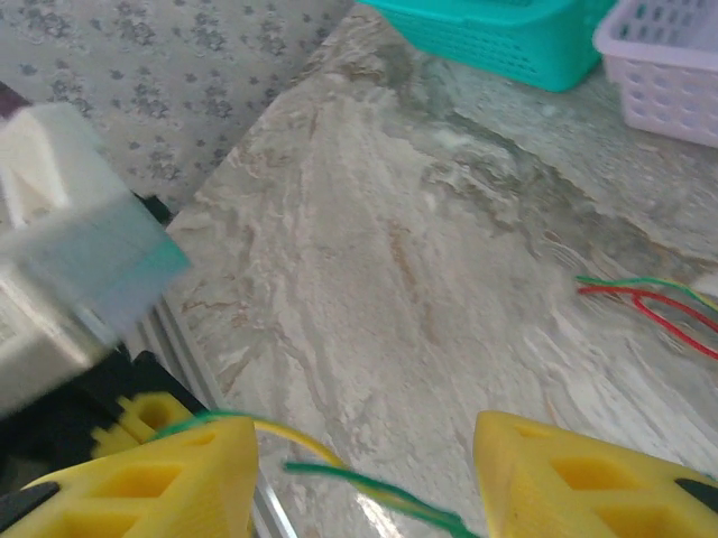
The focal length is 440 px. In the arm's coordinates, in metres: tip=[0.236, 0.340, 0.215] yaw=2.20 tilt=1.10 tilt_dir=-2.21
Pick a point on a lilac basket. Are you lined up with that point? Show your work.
Lilac basket: pixel (674, 101)
Spot straight below the gripper: (551, 502)
Error right in the picture ≈ 0.127 m
Error up in the picture ≈ 0.193 m
Picture right, in the arm's axes = (cos(yaw), sin(yaw)) = (cos(2.20), sin(2.20)) = (-0.589, 0.808)
Picture up, in the arm's axes = (-sin(yaw), cos(yaw)) = (-0.808, -0.589)
Move = error right · picture right + error up · picture up = 0.127 · (-0.589, 0.808) + 0.193 · (-0.808, -0.589) = (-0.231, -0.011) m
Goal = tip + move = (0.236, 0.340) + (-0.231, -0.011) = (0.005, 0.329) m
Distance to move = √((-0.231)² + (-0.011)²) = 0.231 m
Lined up (within 0.02 m)? 0.231 ≥ 0.02, so no
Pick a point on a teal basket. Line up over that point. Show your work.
Teal basket: pixel (534, 42)
Spot straight below the gripper: (551, 502)
Error right in the picture ≈ 0.070 m (measured parallel to the ground, though from here the point appears left of the landing spot)
Error up in the picture ≈ 0.254 m
Picture right, in the arm's axes = (cos(yaw), sin(yaw)) = (cos(2.20), sin(2.20)) = (-0.589, 0.808)
Picture up, in the arm's axes = (-sin(yaw), cos(yaw)) = (-0.808, -0.589)
Move = error right · picture right + error up · picture up = 0.070 · (-0.589, 0.808) + 0.254 · (-0.808, -0.589) = (-0.246, -0.093) m
Goal = tip + move = (0.236, 0.340) + (-0.246, -0.093) = (-0.010, 0.247) m
Distance to move = √((-0.246)² + (-0.093)²) = 0.263 m
Lined up to begin with (within 0.02 m)? 0.263 ≥ 0.02, so no
